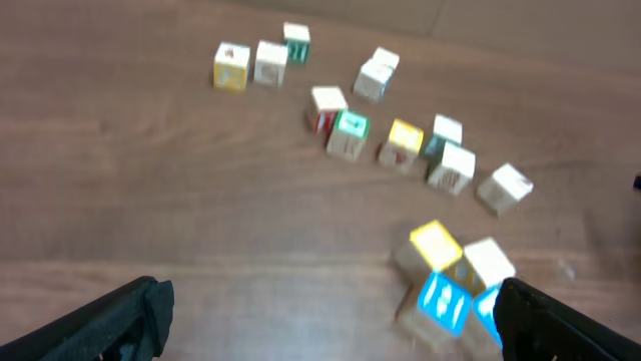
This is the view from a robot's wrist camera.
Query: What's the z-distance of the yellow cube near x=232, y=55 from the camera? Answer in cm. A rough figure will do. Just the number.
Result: 31
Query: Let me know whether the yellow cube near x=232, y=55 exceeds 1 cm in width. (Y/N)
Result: Y.
